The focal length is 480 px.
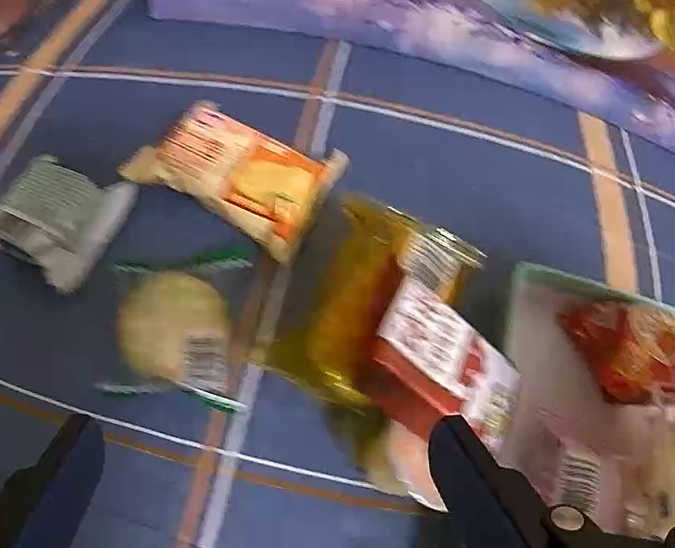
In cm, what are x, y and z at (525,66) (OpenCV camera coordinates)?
(14.7, -15.6, 31.9)

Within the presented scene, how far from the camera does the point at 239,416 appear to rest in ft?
0.668

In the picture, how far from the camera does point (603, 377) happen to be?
190mm

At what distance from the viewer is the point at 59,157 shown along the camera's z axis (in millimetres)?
258

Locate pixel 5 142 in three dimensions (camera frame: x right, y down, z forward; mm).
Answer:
(-223, -94, 260)

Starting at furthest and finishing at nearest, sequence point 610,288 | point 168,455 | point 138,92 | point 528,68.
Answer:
point 528,68 > point 138,92 > point 610,288 > point 168,455

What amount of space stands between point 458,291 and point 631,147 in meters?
0.240

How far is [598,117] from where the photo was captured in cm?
33.4

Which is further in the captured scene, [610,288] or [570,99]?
[570,99]

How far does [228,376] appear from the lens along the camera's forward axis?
212mm

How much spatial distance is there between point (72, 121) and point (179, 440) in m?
0.222

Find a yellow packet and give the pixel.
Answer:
[359, 296]

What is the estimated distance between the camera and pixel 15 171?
0.250 metres

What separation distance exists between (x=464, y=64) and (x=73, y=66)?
29.7cm

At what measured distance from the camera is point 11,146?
0.851 feet

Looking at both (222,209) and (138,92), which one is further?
(138,92)

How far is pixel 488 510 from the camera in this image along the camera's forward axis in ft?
0.267

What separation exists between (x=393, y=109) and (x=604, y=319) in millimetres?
184
